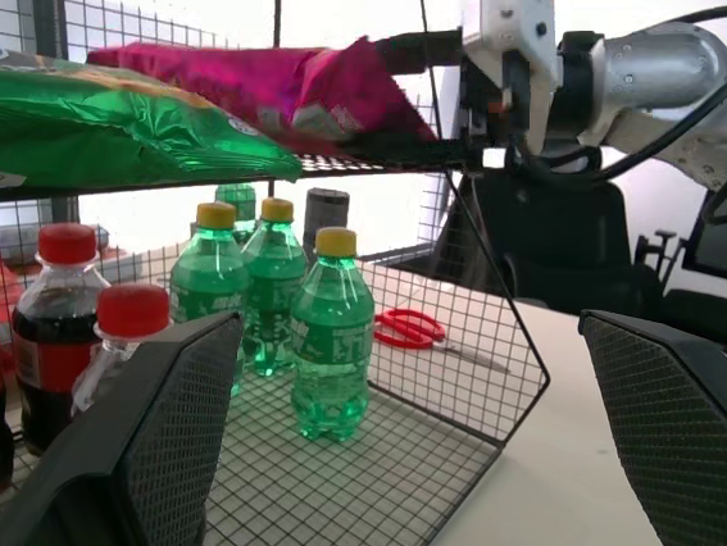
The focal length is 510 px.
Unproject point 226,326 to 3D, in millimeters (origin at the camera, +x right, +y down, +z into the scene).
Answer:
(-26, 10, 94)

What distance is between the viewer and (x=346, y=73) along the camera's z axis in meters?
0.259

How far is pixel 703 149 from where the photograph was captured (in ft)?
0.986

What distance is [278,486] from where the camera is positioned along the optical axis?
32.9 centimetres

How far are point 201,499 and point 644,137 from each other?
12.47 inches

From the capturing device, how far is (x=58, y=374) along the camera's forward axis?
0.288 metres

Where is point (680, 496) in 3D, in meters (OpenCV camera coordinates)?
(0.046, 0.032, 0.071)

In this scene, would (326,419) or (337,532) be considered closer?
(337,532)

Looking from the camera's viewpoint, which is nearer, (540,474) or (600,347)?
(600,347)

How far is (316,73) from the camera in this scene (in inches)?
10.28

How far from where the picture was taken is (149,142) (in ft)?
0.503

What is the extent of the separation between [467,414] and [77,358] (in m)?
0.303

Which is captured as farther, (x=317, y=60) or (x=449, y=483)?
(x=449, y=483)

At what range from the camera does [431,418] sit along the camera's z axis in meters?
0.424

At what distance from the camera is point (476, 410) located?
1.448 ft

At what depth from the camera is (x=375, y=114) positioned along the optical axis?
27.0cm

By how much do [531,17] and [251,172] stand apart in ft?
0.512

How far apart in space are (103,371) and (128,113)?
0.407 feet

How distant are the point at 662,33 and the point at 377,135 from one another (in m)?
0.170

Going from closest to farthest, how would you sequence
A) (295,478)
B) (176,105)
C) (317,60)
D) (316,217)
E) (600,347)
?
(600,347), (176,105), (317,60), (295,478), (316,217)

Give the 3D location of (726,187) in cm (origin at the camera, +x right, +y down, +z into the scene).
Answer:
(21.1, -5.0, 29.0)

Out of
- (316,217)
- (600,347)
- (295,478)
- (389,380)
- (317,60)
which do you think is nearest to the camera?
(600,347)

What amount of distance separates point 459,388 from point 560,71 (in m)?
0.300
